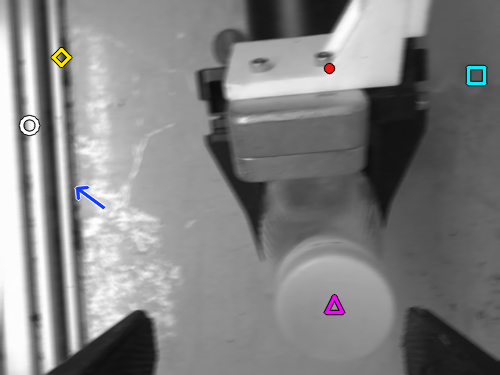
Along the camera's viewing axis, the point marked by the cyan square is 0.33m out.
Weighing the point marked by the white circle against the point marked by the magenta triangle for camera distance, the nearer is the point marked by the magenta triangle.
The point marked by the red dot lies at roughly 0.11m from the camera.
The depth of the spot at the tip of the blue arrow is 0.33m.
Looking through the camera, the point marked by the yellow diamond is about 0.33m away.
